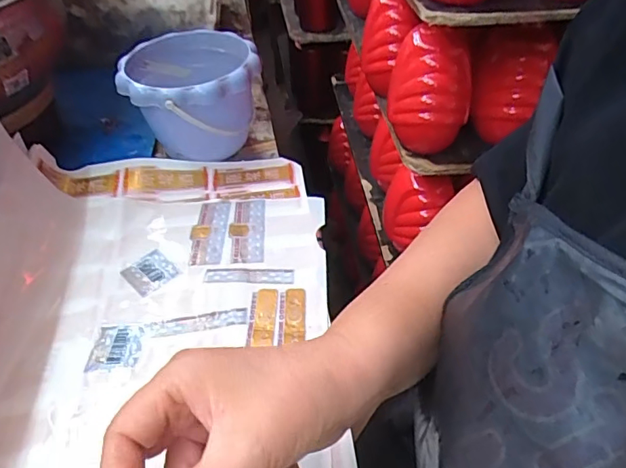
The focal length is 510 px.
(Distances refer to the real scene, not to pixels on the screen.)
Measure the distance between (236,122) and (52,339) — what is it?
0.994ft

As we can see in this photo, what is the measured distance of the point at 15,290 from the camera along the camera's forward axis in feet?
1.456

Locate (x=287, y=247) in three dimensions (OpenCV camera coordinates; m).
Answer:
(-0.026, 0.014, 0.514)

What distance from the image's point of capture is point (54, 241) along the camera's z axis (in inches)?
19.79

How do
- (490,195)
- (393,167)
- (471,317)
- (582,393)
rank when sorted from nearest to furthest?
(582,393), (471,317), (490,195), (393,167)

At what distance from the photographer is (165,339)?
1.426ft

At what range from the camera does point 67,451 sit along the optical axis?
1.204 ft

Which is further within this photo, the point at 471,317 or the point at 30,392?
the point at 30,392

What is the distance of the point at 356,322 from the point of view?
276mm

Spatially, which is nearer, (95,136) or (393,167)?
(95,136)

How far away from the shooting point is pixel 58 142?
64.8 centimetres

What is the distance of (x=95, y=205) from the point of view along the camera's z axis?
0.559m

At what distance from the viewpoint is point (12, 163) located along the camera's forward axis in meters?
0.489

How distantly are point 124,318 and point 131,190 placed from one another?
18.0 cm

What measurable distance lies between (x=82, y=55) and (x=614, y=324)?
2.800ft

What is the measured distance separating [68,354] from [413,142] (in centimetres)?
41.7

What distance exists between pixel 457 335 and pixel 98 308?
13.41 inches

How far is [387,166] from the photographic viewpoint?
81.7 centimetres

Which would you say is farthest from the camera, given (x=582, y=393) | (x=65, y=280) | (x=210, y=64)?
(x=210, y=64)

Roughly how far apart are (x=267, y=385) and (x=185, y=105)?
0.386 meters

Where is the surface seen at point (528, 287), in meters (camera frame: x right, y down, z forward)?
(0.093, 0.023, 0.223)

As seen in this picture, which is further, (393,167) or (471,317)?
(393,167)

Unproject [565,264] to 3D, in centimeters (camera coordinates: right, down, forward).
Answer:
(10.4, 1.2, 21.1)
